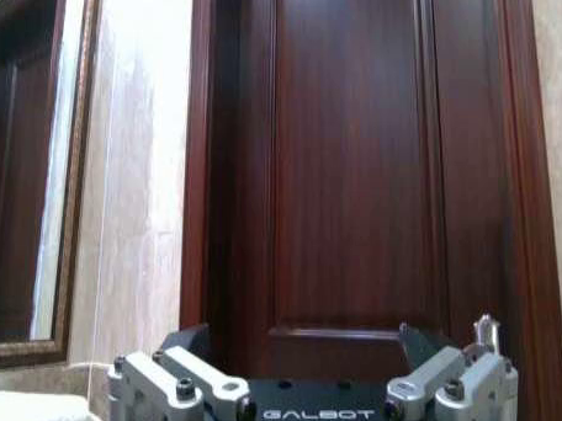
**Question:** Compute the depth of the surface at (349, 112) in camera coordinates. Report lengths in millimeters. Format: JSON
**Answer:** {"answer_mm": 987}

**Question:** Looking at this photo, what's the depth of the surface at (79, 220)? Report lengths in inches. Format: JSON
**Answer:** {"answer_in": 47.8}

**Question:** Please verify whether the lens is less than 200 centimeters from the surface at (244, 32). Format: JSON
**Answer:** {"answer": true}

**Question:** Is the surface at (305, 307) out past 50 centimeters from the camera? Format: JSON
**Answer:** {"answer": true}

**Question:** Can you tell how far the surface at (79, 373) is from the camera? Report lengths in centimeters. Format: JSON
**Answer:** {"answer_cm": 118.5}

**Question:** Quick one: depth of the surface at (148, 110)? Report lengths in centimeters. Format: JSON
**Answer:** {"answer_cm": 126.8}

